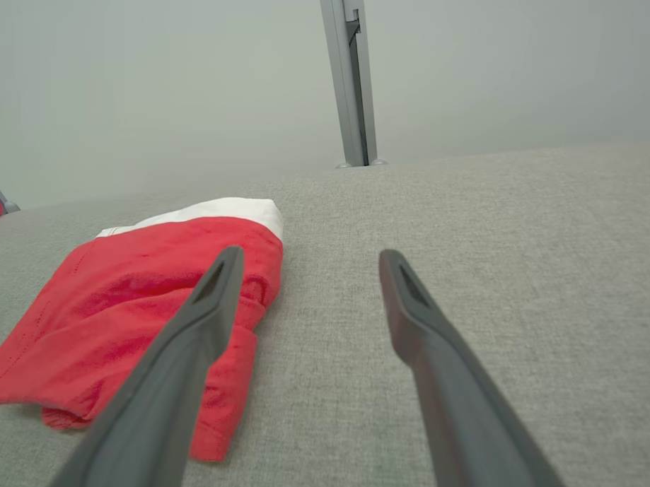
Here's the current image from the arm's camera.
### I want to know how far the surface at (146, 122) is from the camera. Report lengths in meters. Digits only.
0.711

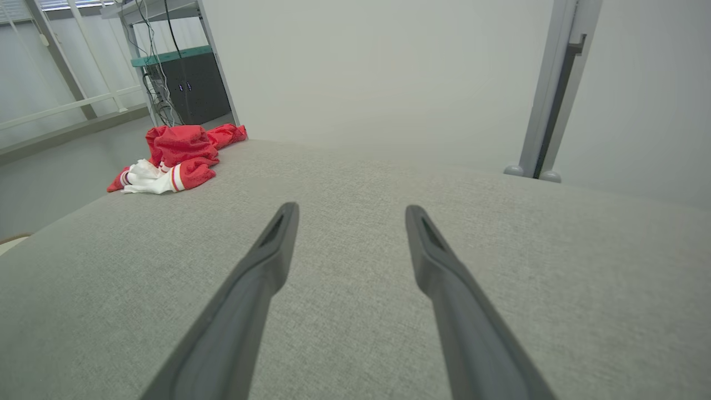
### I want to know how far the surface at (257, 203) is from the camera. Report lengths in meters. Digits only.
0.332

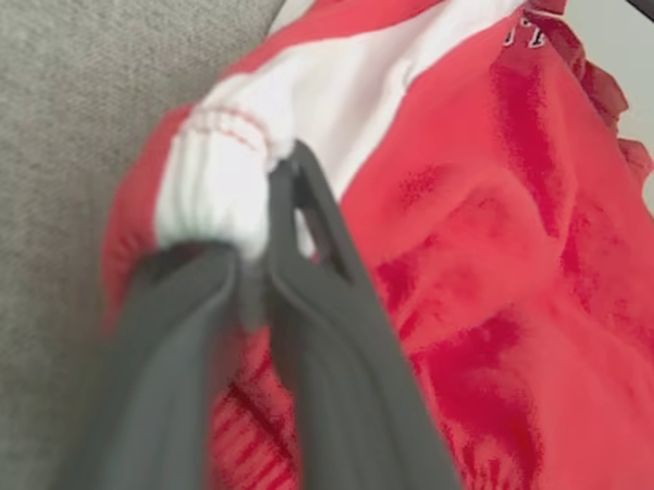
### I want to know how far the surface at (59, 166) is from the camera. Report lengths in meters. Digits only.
0.126

